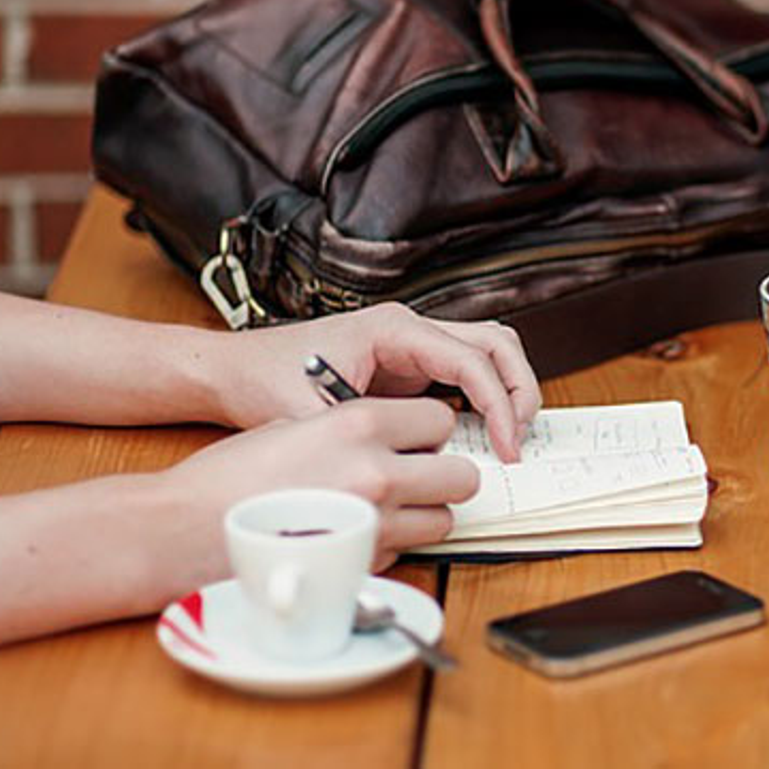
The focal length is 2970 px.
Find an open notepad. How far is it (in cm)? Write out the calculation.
Pixel: (582, 483)
Endpoints: (413, 550), (703, 466)
Size in pixels = sqrt((703 - 413)^2 + (550 - 466)^2) = 302 px
Physical size: about 14.0 cm
Distance from the camera = focal length * physical size / size in pixels = 2970 * 14.0 / 302 = 137.7 cm
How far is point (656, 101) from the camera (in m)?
1.728
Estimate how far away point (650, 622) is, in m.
1.278
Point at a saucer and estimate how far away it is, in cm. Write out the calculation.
Pixel: (263, 676)
Endpoints: (159, 641), (441, 635)
Size in pixels = sqrt((441 - 159)^2 + (641 - 635)^2) = 282 px
Physical size: about 11.7 cm
Distance from the camera = focal length * physical size / size in pixels = 2970 * 11.7 / 282 = 123.2 cm
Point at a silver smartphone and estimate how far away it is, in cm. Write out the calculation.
Pixel: (624, 624)
Endpoints: (488, 644), (759, 601)
Size in pixels = sqrt((759 - 488)^2 + (644 - 601)^2) = 274 px
Physical size: about 11.8 cm
Distance from the camera = focal length * physical size / size in pixels = 2970 * 11.8 / 274 = 127.9 cm
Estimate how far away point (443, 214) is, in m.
1.589
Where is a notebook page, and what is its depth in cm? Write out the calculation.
Pixel: (573, 481)
Endpoints: (451, 507), (701, 458)
Size in pixels = sqrt((701 - 451)^2 + (507 - 458)^2) = 255 px
Physical size: about 11.9 cm
Distance from the camera = focal length * physical size / size in pixels = 2970 * 11.9 / 255 = 138.6 cm
